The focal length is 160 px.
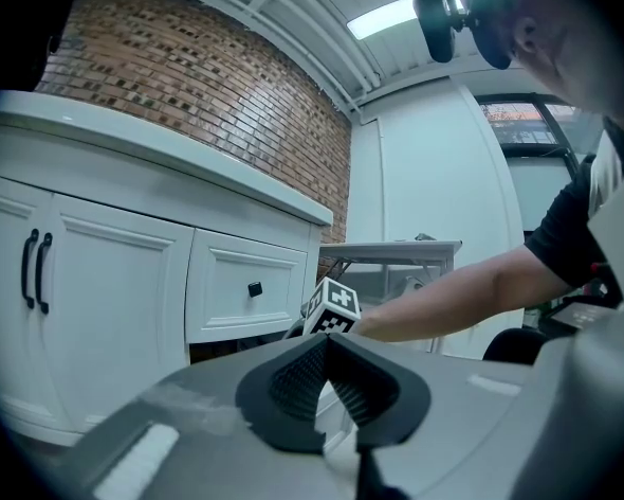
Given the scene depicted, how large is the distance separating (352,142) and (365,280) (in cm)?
132.0

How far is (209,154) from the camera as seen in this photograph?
243mm

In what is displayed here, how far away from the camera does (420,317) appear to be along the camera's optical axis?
0.217 metres

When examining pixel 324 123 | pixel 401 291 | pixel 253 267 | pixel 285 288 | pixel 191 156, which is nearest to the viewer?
pixel 191 156

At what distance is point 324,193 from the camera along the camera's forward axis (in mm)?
1131

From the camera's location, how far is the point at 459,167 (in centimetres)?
76.5

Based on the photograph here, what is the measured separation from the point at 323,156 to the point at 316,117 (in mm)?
370

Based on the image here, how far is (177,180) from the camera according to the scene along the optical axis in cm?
23.9

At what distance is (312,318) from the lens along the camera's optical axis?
0.221m

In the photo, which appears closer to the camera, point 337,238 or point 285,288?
point 285,288

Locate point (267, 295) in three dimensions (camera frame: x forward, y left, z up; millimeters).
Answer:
(388, 114, -113)

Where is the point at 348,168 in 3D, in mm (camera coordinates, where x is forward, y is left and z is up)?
(1356, -332, 749)

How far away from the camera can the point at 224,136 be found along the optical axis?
655 mm

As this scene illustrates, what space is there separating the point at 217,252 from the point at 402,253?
0.648 m

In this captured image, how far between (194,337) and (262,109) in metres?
1.162

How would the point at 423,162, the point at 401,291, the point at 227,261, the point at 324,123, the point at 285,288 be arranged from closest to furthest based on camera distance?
1. the point at 227,261
2. the point at 285,288
3. the point at 401,291
4. the point at 423,162
5. the point at 324,123

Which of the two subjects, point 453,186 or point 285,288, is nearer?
point 285,288

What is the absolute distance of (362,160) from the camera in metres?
1.285

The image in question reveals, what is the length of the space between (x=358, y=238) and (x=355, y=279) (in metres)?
0.312

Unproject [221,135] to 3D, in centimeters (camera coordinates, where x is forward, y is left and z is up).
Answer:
(64.3, 45.8, 57.4)

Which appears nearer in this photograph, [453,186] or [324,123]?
[453,186]

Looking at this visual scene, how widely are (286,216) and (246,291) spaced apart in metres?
0.215

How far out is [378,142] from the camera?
3.946 feet
